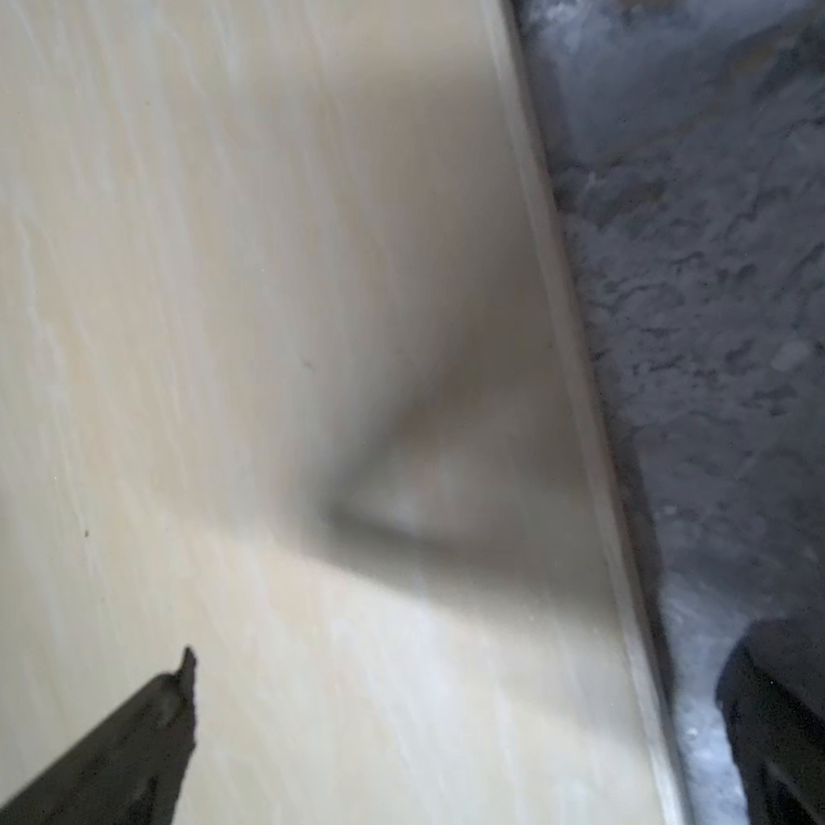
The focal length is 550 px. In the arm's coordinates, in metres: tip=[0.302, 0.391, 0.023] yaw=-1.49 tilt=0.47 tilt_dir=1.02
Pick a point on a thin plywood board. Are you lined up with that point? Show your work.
Thin plywood board: at (144, 209)
Going straight down, the gripper lands at: (497, 655)
Offset right in the picture ≈ -0.078 m
Offset up in the picture ≈ 0.082 m
Picture right, in the arm's axes = (cos(yaw), sin(yaw)) = (cos(-1.49), sin(-1.49)) = (0.081, -0.997)
Picture up, in the arm's axes = (-sin(yaw), cos(yaw)) = (0.997, 0.081)
Move = offset right * picture right + offset up * picture up = -0.078 * (0.081, -0.997) + 0.082 * (0.997, 0.081) = (0.075, 0.084) m
Target = tip + move = (0.302, 0.391) + (0.075, 0.084) = (0.377, 0.475) m
Distance to move = sqrt(0.075^2 + 0.084^2) = 0.113 m
Lined up (within 0.02 m)? 0.113 >= 0.02, so no
